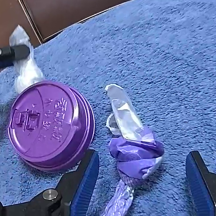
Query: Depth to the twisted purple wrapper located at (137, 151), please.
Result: around 120 mm
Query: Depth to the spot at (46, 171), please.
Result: around 170 mm
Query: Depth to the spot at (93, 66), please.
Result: around 256 mm
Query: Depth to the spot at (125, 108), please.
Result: around 149 mm
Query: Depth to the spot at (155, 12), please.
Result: around 309 mm
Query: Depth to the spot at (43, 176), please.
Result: around 171 mm
